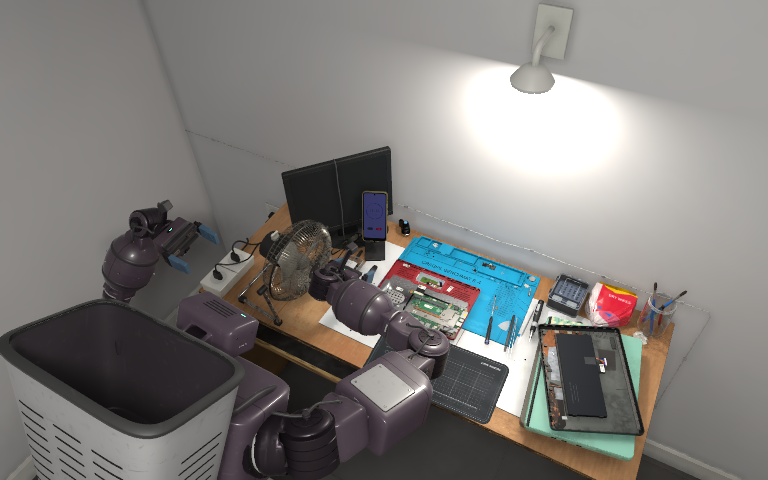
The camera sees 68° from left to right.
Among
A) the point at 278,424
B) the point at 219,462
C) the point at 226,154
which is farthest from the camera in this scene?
the point at 226,154

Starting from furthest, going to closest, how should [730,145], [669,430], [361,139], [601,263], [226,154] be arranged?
[226,154] > [669,430] > [361,139] > [601,263] > [730,145]

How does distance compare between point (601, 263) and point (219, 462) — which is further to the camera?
point (601, 263)

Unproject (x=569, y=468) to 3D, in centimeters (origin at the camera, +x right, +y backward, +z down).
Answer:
(45.1, -139.1, 55.5)

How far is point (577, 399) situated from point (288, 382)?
1346 millimetres

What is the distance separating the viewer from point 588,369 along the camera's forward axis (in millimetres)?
1497

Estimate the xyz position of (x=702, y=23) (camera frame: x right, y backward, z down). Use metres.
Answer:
(0.636, -1.143, -0.432)

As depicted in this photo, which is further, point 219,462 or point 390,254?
point 390,254

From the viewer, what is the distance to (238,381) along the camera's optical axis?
895 millimetres

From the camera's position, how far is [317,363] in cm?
169.0

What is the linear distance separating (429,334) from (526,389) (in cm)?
40.0

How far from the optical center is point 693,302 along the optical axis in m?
1.601

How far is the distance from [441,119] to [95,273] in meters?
1.419

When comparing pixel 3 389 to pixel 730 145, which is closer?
pixel 730 145

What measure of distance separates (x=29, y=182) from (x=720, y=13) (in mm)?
1905

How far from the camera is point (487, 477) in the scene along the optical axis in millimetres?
2118

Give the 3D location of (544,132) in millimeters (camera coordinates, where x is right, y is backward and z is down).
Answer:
(416, -1484, -279)

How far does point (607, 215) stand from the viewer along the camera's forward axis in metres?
1.555

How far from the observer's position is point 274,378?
113.8cm

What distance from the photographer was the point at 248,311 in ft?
5.754

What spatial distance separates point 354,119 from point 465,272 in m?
0.597

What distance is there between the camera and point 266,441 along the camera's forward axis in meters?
1.032

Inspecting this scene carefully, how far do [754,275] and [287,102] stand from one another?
1.442 meters
